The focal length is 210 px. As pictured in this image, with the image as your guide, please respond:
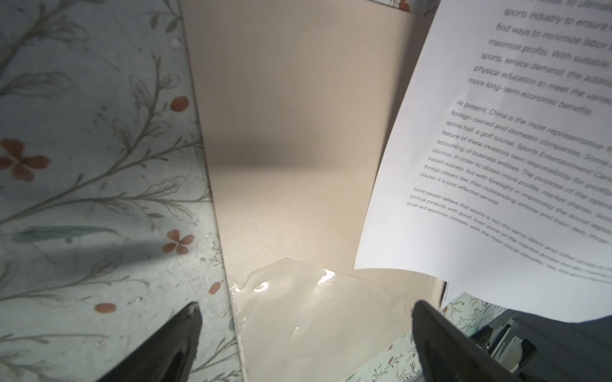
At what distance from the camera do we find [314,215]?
0.488ft

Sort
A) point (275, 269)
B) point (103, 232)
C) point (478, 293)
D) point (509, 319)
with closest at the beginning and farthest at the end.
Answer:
point (103, 232) < point (275, 269) < point (478, 293) < point (509, 319)

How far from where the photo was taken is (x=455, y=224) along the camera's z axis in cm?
18.0

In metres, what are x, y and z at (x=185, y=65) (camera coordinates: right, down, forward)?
(-0.053, -0.052, 0.094)

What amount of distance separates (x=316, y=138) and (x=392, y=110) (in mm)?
65

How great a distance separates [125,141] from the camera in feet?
0.297

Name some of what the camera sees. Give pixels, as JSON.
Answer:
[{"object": "clear plastic pocket", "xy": [315, 314]}]

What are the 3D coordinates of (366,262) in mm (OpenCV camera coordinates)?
(53, 59, 190)

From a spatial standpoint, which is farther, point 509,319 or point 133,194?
point 509,319

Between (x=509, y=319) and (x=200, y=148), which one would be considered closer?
(x=200, y=148)

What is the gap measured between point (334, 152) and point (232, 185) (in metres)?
0.068

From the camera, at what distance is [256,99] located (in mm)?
111

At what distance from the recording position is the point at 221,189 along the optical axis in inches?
4.49

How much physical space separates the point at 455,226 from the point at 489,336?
49.6cm

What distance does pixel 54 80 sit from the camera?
77 millimetres

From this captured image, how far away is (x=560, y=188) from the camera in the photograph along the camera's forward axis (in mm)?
142

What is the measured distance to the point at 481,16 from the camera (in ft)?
0.433

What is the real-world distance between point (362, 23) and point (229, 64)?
85 mm
